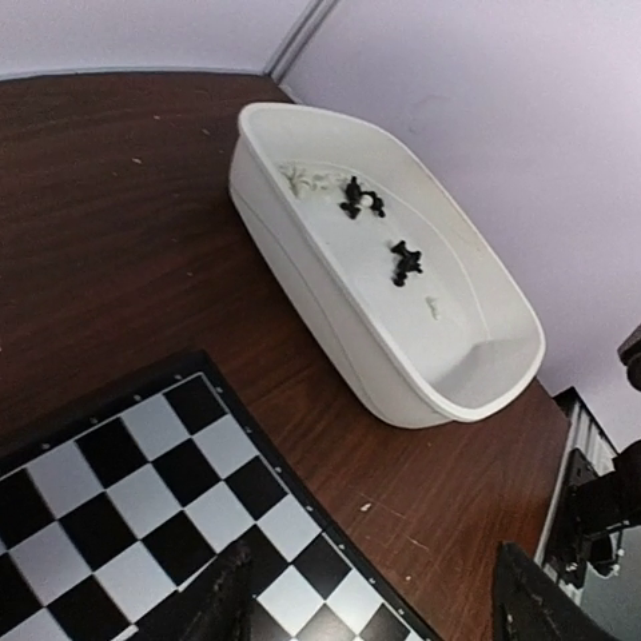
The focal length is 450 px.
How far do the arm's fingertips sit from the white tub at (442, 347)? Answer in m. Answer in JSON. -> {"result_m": 0.405}
